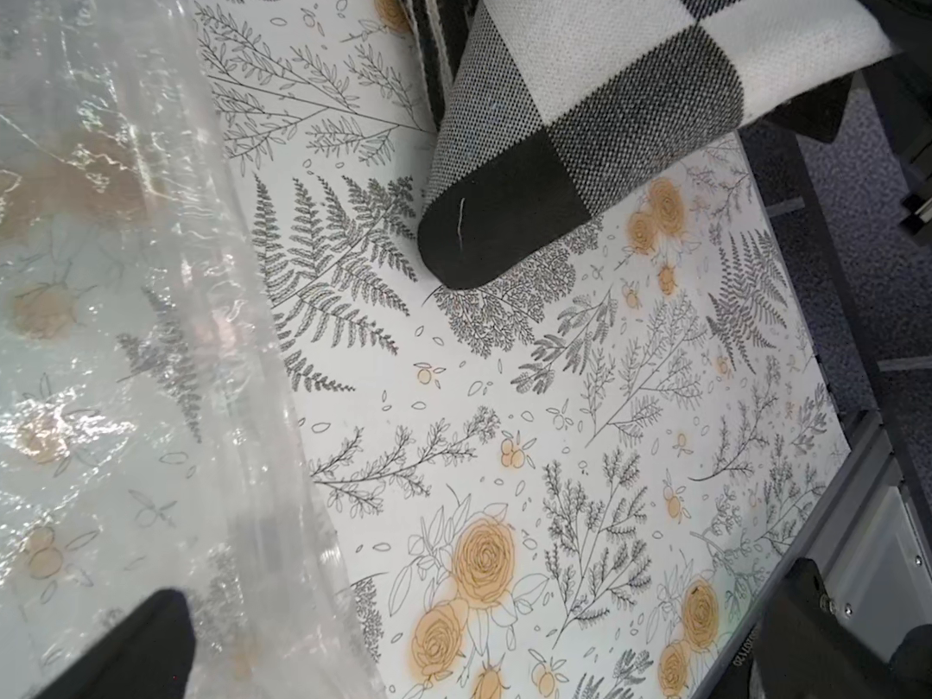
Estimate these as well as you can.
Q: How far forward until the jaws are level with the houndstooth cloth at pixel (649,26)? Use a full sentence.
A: The forward offset of the houndstooth cloth at pixel (649,26) from the gripper's fingertips along the approach axis is 21.9 centimetres.
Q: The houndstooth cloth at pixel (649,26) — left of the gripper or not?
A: no
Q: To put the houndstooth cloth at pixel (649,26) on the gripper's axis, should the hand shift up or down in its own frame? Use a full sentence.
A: For pointing at the houndstooth cloth at pixel (649,26), the required vertical shift in the end effector's frame is up.
